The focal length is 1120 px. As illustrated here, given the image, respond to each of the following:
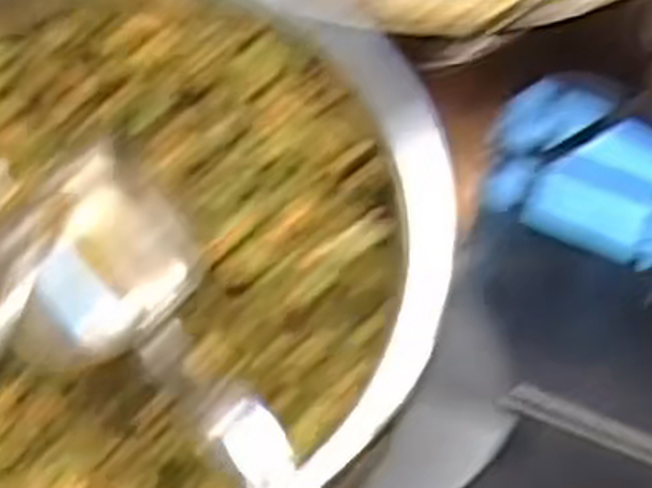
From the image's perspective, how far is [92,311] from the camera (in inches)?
18.69

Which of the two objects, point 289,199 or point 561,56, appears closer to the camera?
point 289,199

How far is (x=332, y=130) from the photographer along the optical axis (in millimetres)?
490

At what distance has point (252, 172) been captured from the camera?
489 millimetres

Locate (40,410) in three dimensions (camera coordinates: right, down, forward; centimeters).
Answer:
(-12.3, 7.2, 48.5)

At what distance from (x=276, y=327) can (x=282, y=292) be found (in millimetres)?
15

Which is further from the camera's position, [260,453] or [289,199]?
[289,199]

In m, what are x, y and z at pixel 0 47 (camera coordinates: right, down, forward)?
(-0.153, -0.093, 0.520)

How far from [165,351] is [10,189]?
0.128 m

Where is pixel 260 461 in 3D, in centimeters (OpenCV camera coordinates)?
(-2.2, 7.4, 38.7)

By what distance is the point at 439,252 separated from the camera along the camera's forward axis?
443 millimetres

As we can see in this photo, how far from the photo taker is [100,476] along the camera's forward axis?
47.1 cm

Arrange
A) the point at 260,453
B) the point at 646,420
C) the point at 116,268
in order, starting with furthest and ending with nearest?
the point at 646,420, the point at 116,268, the point at 260,453

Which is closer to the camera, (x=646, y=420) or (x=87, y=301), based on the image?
(x=87, y=301)

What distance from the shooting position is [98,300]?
18.90 inches

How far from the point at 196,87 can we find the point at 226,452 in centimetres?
18.3

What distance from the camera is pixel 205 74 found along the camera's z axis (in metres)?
0.501

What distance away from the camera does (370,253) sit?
0.483 m

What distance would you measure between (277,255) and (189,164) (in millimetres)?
60

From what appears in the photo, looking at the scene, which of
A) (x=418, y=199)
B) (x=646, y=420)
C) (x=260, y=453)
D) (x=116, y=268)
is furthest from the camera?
(x=646, y=420)

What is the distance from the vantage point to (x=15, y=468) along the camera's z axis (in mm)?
474

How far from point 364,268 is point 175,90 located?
121 millimetres

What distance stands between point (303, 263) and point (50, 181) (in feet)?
0.405
